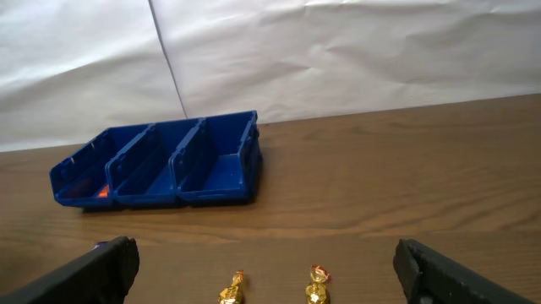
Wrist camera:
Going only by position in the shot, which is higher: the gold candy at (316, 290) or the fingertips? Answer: the fingertips
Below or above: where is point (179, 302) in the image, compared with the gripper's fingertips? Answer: below
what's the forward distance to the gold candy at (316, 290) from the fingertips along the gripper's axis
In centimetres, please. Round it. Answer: 9 centimetres
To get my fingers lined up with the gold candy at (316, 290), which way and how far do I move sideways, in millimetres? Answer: 41 millimetres to the right
